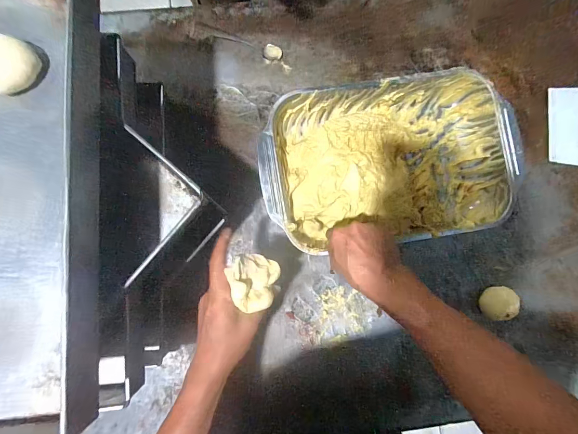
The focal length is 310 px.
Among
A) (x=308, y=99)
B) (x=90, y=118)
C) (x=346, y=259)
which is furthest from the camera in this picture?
(x=308, y=99)

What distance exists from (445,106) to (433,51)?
4.05 inches

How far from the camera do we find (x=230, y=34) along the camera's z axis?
581 mm

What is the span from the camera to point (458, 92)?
0.57 meters

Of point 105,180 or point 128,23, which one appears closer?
point 105,180

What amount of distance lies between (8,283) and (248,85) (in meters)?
0.45

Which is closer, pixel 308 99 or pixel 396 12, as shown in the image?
pixel 308 99

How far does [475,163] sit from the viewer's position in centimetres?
56.9

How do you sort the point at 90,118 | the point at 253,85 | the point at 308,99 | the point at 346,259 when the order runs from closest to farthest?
the point at 90,118 < the point at 346,259 < the point at 308,99 < the point at 253,85

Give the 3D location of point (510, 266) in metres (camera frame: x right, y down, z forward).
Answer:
(0.416, 0.092, 0.590)

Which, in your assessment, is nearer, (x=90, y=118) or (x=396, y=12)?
(x=90, y=118)

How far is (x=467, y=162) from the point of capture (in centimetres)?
58.0

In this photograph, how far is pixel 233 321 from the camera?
1.231ft

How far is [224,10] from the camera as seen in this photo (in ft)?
1.93

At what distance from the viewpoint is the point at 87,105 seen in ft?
1.03

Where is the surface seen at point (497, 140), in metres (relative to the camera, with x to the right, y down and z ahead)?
(0.358, -0.130, 0.538)

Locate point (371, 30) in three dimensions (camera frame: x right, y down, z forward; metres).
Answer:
(0.154, -0.345, 0.583)

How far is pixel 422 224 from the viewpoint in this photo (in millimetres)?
542

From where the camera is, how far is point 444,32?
1.897 feet

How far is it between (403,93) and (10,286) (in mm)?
597

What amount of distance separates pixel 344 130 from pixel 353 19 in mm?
224

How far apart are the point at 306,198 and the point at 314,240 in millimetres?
74

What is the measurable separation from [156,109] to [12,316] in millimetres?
337
